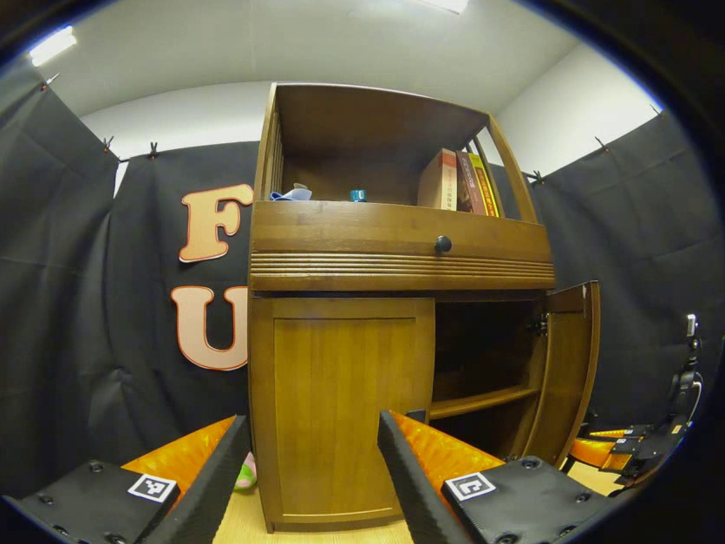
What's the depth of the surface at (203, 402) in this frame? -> Roughly 80.4 cm.
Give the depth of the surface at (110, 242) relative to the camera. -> 72.7 cm or so.
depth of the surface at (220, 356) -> 84.3 cm, roughly.
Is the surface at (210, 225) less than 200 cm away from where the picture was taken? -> yes
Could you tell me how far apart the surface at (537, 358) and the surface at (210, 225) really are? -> It's about 111.7 cm.
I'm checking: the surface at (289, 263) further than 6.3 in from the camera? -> yes
